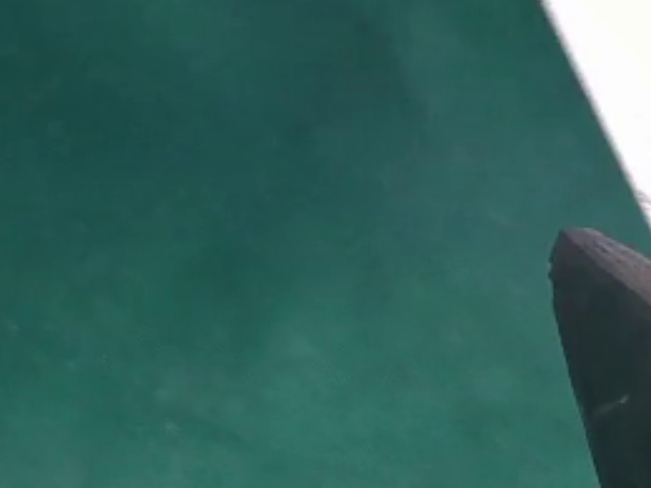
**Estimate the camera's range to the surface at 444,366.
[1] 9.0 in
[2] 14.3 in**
1

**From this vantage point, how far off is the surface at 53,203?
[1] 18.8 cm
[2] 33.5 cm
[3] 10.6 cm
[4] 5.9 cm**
1

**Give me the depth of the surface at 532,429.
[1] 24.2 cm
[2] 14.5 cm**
1

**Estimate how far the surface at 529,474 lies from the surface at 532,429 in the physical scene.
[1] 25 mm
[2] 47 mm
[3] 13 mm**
3

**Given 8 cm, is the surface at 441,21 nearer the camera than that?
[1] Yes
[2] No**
2

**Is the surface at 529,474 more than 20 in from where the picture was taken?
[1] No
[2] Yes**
1

